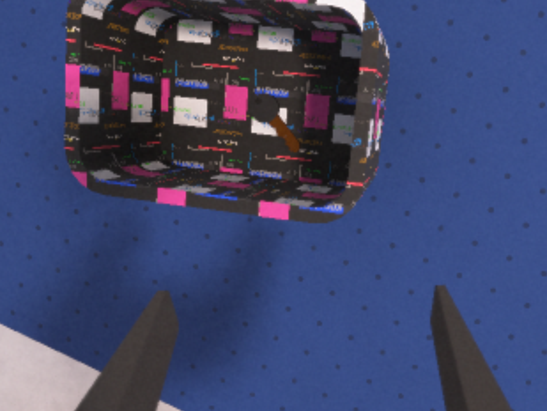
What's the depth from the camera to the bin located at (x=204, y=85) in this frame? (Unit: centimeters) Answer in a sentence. It's roughly 32.6 cm from the lens.
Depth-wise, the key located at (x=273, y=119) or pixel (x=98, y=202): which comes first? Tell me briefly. Should be the key located at (x=273, y=119).
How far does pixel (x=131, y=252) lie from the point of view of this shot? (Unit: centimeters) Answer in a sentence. It's roughly 36.5 cm from the lens.
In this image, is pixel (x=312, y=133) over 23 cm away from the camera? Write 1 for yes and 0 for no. 1
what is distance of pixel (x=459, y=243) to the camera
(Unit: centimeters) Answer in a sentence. It's roughly 29.9 cm from the lens.
